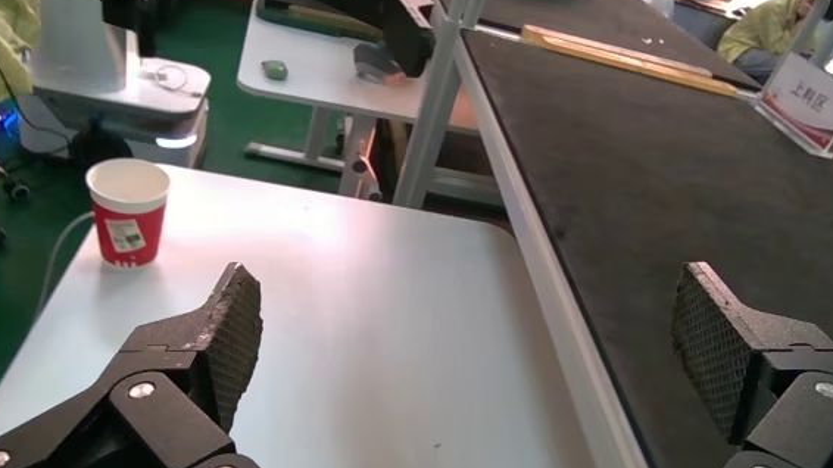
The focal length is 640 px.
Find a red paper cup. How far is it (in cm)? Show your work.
Pixel: (128, 209)
Opposite edges: (128, 158), (128, 267)
Span in the image = 267 - 158 = 109 px
True span ≈ 12.3 cm
Distance = focal length * true span / span in the image = 640 * 12.3 / 109 = 72.2 cm
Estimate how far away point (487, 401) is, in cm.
69.9
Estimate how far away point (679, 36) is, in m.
1.424
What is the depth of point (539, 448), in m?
0.661
